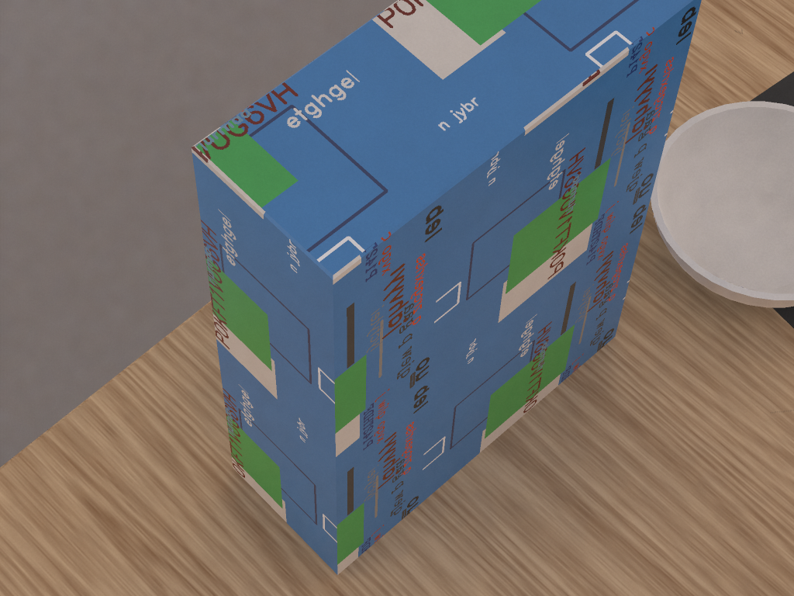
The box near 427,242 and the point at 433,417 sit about 12.4 centimeters from each other.
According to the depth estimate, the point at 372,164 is 50.8 centimeters from the camera.
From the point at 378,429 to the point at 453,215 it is 10.5 centimeters.
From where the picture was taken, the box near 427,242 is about 52.0 centimeters away.
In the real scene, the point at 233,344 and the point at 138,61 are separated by 59.8 centimeters, point to point.
